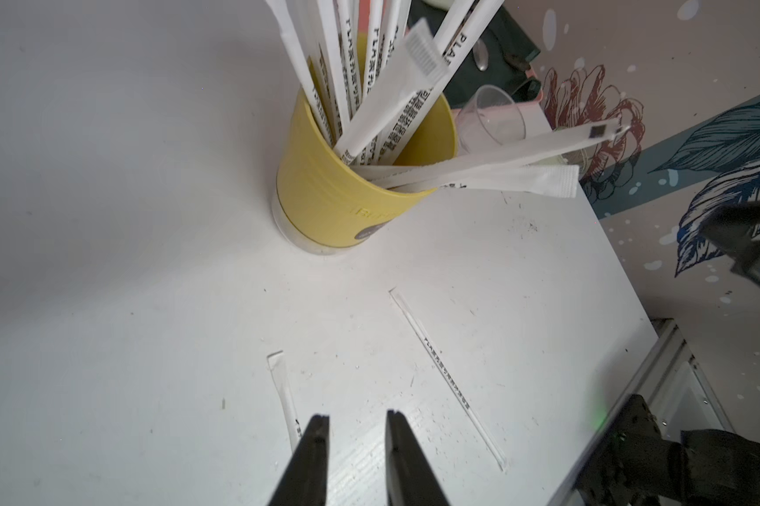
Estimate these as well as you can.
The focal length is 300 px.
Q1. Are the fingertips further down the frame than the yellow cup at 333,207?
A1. yes

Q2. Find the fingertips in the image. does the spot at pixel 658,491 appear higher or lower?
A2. lower

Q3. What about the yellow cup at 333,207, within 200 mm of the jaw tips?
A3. yes

